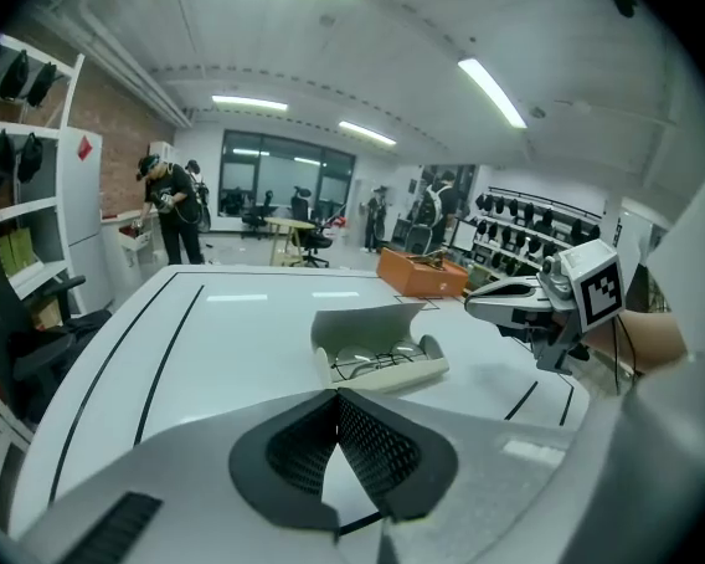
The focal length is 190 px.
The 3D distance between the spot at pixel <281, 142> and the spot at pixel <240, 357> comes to 17 ft.
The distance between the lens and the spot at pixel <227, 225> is 13 ft.
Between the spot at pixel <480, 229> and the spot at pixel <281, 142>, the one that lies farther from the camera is the spot at pixel <281, 142>.
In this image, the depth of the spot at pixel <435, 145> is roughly 11 ft.
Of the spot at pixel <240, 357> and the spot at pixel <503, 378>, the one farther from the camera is the spot at pixel <503, 378>.
